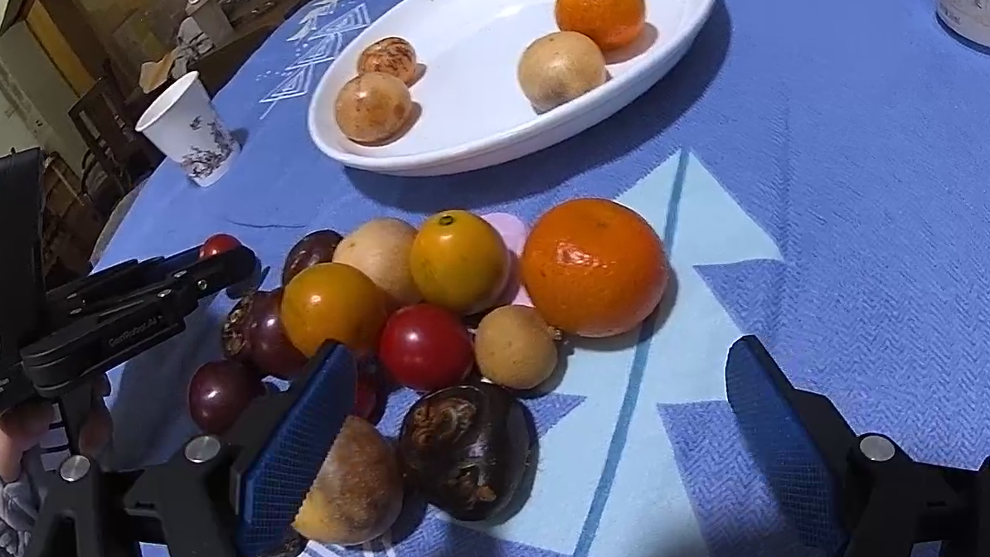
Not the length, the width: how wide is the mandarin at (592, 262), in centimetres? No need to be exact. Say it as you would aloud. Four centimetres.
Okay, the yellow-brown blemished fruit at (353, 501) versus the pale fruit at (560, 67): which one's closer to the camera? The yellow-brown blemished fruit.
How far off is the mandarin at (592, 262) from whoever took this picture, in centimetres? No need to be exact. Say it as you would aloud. Fifteen centimetres.
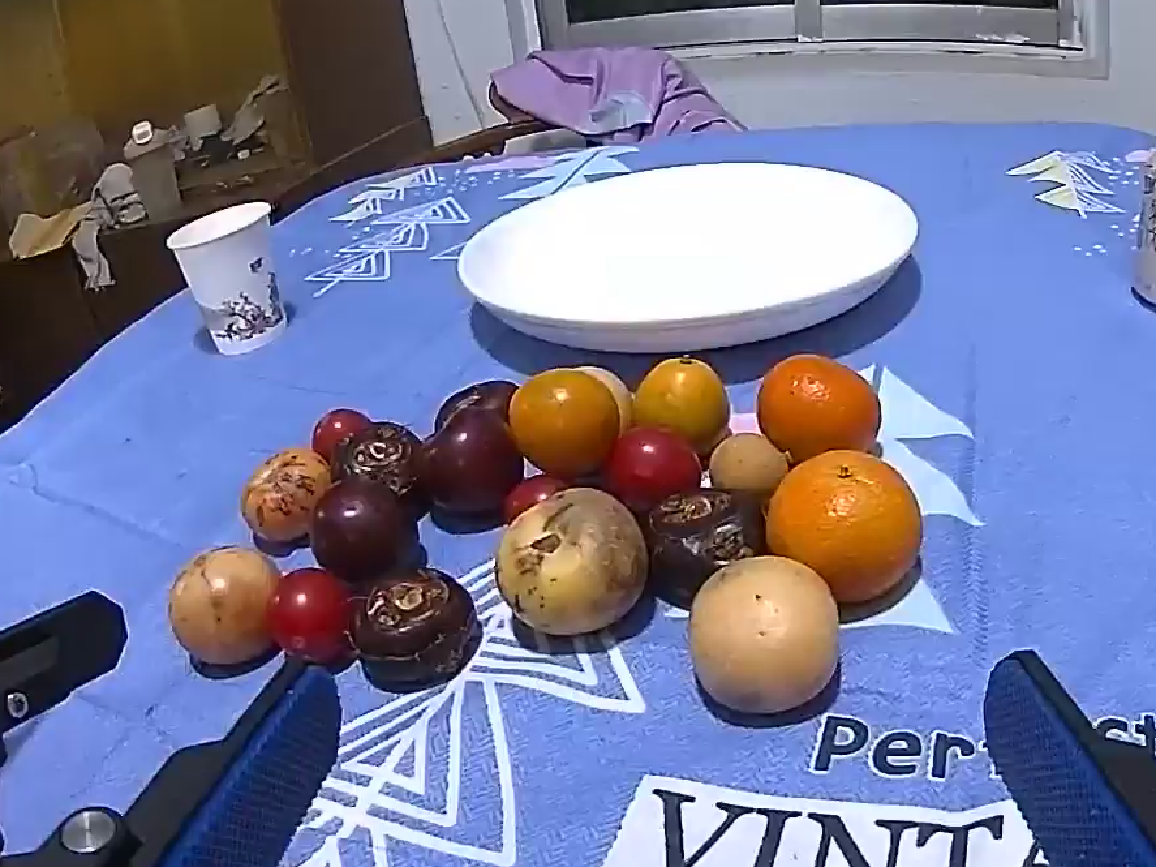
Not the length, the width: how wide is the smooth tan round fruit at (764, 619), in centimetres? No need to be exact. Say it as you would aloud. Four centimetres.
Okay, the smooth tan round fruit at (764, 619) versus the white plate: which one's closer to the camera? The smooth tan round fruit.
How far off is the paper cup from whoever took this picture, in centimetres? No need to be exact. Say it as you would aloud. Forty-three centimetres.
